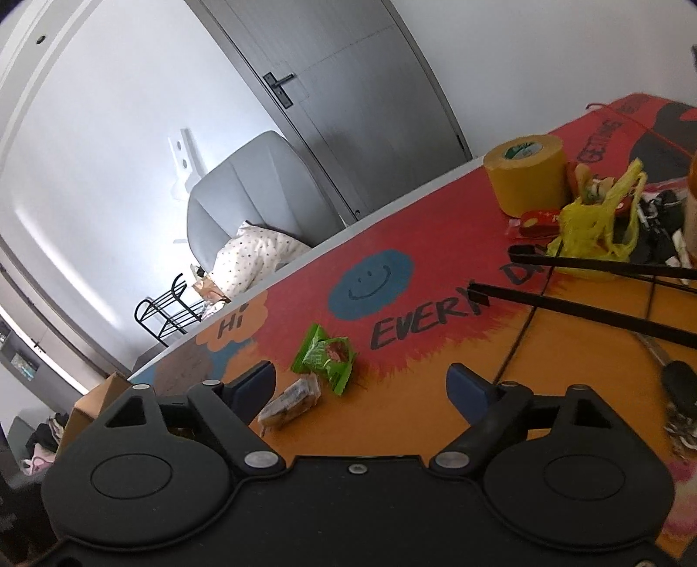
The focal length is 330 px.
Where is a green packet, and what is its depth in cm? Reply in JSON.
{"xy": [324, 356], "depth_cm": 23.8}
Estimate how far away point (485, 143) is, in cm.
139.7
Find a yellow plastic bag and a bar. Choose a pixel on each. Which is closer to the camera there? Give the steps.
Yellow plastic bag: pixel (592, 227), depth: about 17.5 cm
Bar: pixel (289, 403), depth: about 23.0 cm
Comparison: 17.5 < 23.0
Closer to the camera: yellow plastic bag
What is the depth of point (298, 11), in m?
1.200
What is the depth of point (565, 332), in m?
0.172
